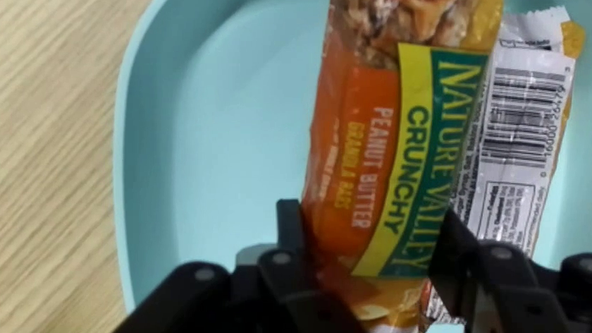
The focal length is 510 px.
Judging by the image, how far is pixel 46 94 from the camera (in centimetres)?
20.1

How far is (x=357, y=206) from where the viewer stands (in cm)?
13.6

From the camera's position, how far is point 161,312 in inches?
4.06

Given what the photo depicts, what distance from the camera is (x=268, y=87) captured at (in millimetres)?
204

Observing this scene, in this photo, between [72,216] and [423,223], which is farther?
[72,216]

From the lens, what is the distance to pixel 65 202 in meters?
0.209

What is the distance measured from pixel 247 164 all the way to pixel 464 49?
11.0 centimetres

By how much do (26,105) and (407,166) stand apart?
156mm

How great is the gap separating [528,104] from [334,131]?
0.084 metres

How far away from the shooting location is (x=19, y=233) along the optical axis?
0.210 m

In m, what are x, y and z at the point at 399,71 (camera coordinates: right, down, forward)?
(0.023, -0.022, 0.119)

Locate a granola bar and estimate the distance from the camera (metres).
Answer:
(375, 140), 0.127 metres

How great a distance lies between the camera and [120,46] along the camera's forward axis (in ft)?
0.653

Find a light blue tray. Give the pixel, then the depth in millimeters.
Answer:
(120, 161), 175 millimeters

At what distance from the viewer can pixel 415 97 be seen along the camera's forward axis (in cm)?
12.1

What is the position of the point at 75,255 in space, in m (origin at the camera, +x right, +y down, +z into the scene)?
(-0.094, 0.038, 0.213)

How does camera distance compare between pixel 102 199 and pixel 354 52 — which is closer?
pixel 354 52
